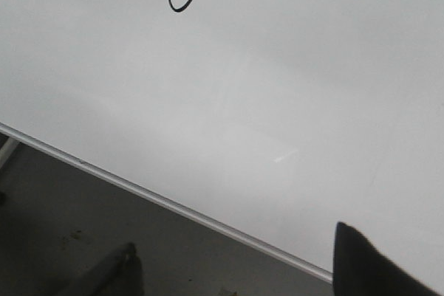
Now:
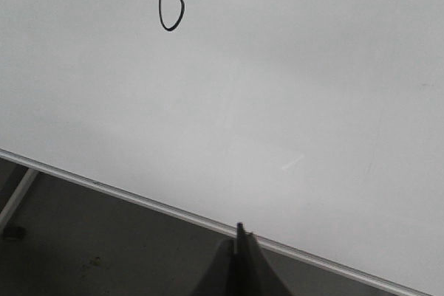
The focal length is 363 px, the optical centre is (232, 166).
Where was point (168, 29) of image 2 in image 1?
[176, 9]
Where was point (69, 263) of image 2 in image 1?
[49, 234]
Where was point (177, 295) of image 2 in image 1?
[156, 276]
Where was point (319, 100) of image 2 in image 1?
[326, 104]
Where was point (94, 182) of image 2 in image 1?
[82, 160]
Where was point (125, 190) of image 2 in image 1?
[113, 172]
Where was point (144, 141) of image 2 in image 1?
[137, 124]
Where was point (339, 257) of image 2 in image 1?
[326, 263]
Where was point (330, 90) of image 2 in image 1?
[339, 95]
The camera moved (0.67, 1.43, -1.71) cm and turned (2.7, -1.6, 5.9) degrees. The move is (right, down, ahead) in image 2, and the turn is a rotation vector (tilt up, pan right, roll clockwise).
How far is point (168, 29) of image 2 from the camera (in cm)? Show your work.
Same point in image 1: (176, 9)
Lens distortion: small
Without the rotation = (176, 9) rotated by (-2.7, 1.6, -5.9) degrees = (173, 35)
Parallax in y = 35 − 29 = 6 px, too small to triangulate
Depth by eye ≈ 37.7 cm
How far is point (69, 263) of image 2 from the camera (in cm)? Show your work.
Same point in image 1: (49, 234)
Lens distortion: small
Without the rotation = (49, 234) rotated by (-2.7, 1.6, -5.9) degrees = (68, 269)
Parallax in y = 269 − 263 = 6 px, too small to triangulate
Depth by eye ≈ 121.3 cm
